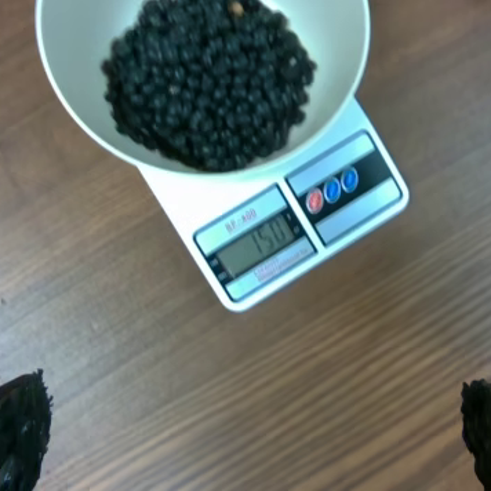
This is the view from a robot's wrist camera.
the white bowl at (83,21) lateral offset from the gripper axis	10.4 centimeters left
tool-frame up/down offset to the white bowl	7.5 centimeters up
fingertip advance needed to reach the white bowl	21.0 centimeters
